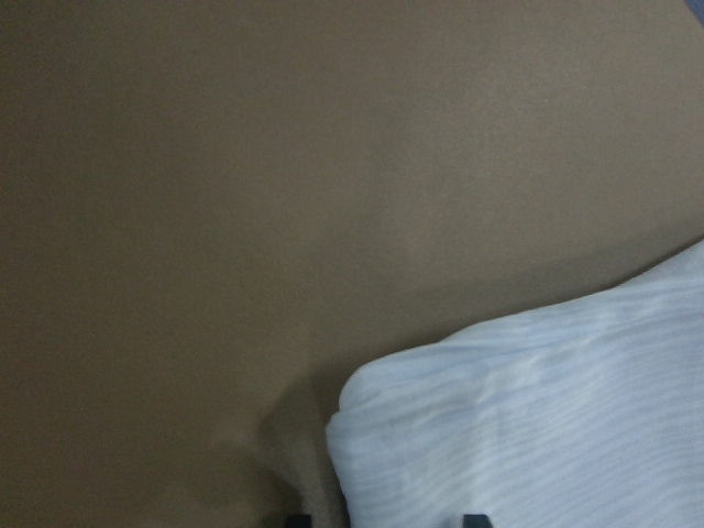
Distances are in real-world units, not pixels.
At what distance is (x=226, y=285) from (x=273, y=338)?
0.066 ft

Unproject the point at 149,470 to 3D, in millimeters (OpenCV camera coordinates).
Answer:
(-53, 53, 134)

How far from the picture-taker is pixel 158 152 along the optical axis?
13.3cm

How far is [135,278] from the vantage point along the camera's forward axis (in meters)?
0.13

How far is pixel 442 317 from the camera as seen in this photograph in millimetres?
166

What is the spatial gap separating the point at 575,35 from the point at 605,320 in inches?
4.05

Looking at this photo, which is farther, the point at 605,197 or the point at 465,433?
the point at 605,197

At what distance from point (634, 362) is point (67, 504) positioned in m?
0.18

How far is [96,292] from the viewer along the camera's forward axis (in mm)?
129

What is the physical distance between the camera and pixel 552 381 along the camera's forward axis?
0.17 m

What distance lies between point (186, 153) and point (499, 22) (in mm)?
114

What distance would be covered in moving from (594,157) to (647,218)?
35 millimetres

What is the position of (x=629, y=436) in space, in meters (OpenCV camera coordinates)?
(0.102, 0.062, 0.187)

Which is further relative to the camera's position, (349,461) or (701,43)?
(701,43)

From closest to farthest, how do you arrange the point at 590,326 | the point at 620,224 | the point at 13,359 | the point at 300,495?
the point at 13,359 < the point at 300,495 < the point at 590,326 < the point at 620,224

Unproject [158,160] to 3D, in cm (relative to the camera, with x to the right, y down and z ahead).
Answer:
(-5.0, -2.8, 13.3)

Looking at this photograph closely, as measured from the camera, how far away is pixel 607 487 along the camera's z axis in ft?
0.60

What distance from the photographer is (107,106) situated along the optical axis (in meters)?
0.13

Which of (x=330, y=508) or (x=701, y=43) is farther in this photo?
(x=701, y=43)

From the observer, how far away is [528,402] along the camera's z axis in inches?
6.36

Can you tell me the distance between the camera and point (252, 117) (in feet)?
0.47

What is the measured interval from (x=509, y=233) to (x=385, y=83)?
65mm

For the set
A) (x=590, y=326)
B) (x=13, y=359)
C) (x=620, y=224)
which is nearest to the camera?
(x=13, y=359)
